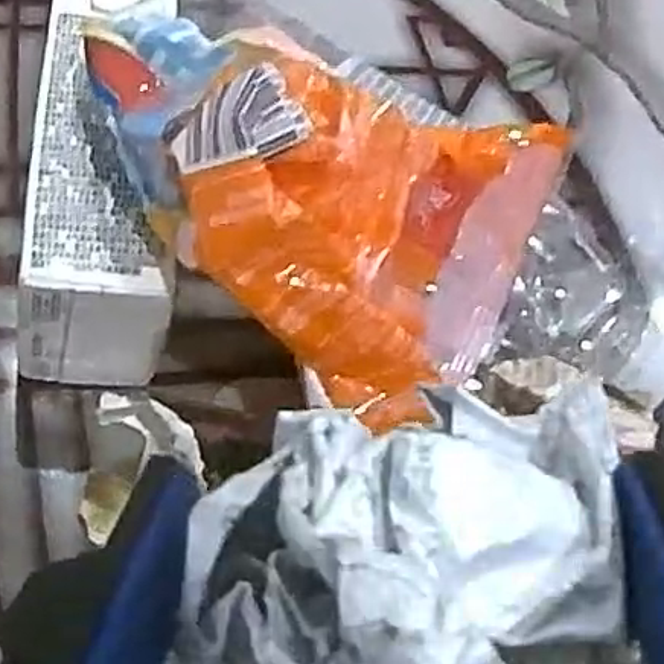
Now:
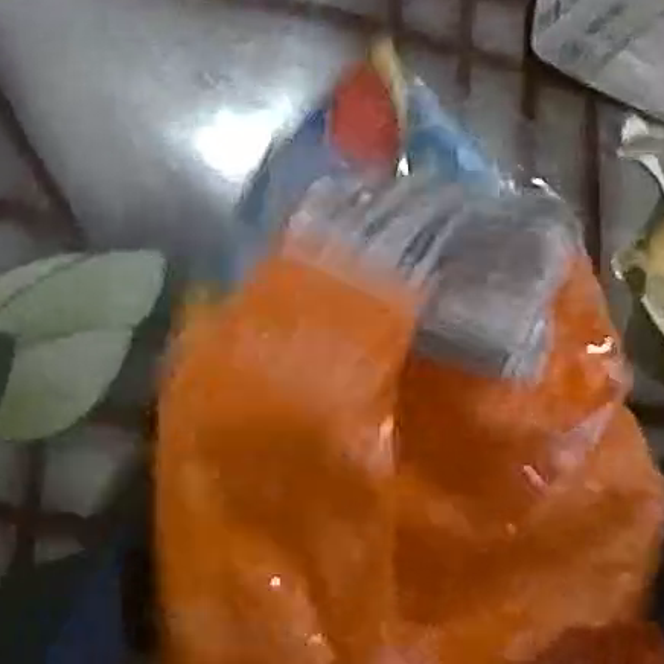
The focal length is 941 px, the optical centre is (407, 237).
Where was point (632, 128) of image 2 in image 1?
[107, 402]
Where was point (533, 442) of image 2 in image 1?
out of view
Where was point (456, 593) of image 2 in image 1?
out of view
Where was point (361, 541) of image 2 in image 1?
out of view
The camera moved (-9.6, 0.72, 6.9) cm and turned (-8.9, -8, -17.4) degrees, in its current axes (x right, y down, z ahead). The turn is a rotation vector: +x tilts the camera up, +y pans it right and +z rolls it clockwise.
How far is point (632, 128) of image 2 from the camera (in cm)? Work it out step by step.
Same point in image 1: (107, 402)
Lens distortion: too large to triangulate
Depth ≈ 18.7 cm
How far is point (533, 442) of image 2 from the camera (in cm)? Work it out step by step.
Same point in image 1: out of view, so can't triangulate
Depth ≈ 9.6 cm
